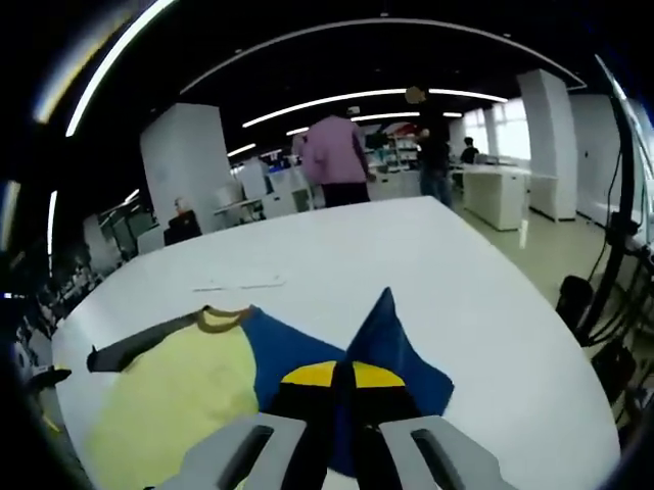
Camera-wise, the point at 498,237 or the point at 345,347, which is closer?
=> point at 345,347
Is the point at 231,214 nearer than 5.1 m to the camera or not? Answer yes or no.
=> Yes
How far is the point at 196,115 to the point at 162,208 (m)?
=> 1.47
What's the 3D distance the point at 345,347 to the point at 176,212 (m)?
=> 3.14
